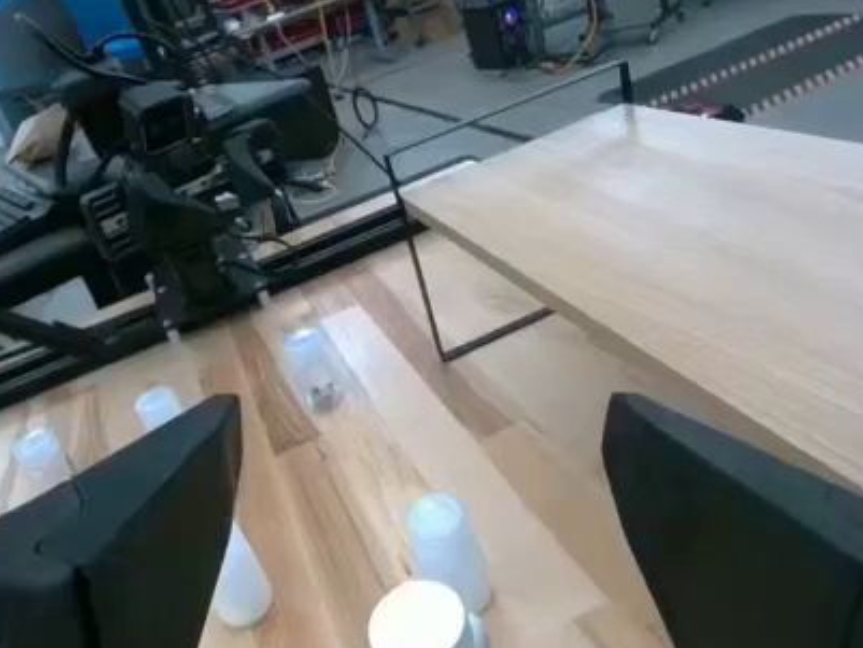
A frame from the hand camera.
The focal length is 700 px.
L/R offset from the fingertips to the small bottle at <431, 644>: right: 18mm
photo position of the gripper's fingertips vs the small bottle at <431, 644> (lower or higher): higher
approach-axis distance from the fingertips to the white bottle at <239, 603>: 213mm
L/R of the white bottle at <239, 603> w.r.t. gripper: left
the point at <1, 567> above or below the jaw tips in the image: below
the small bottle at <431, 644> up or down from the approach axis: down
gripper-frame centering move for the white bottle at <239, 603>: left: 76mm, down: 240mm
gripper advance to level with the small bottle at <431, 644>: 104mm
